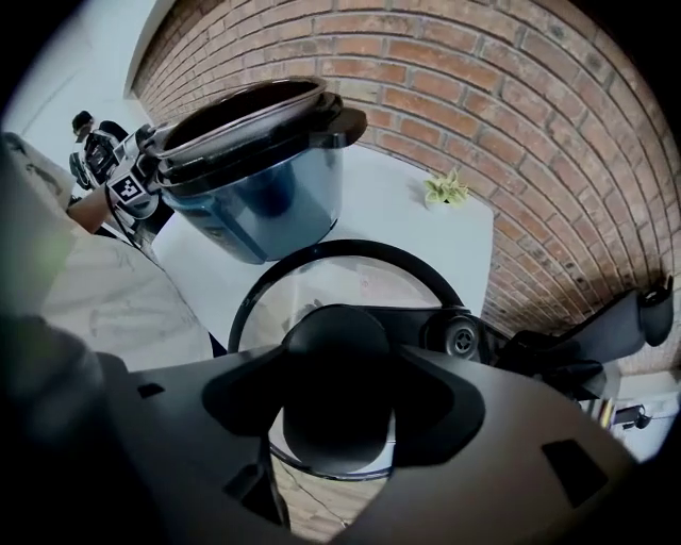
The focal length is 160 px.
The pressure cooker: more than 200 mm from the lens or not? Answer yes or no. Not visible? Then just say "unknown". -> no
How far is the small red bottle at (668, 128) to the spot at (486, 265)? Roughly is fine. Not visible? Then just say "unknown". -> unknown
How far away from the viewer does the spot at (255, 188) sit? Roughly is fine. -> approx. 121 mm
